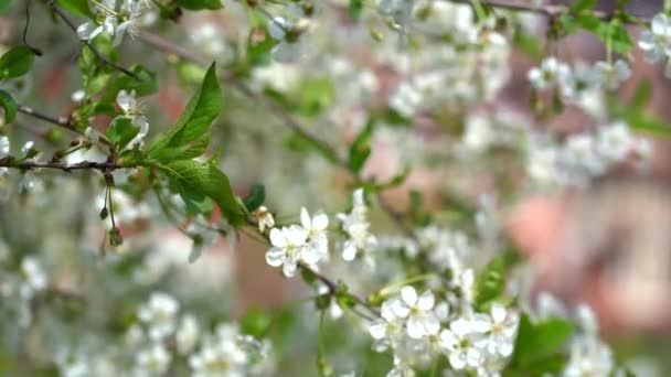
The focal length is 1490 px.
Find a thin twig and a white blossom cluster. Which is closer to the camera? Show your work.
Thin twig: pixel (275, 111), depth ≈ 98.1 cm
White blossom cluster: pixel (583, 154), depth ≈ 113.0 cm
Comparison: 98.1 < 113.0
Closer to the camera: thin twig
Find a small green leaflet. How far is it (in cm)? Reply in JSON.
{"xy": [192, 119], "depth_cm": 68.2}
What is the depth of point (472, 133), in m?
1.19
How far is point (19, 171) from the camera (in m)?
0.68
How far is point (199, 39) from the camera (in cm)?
105.6
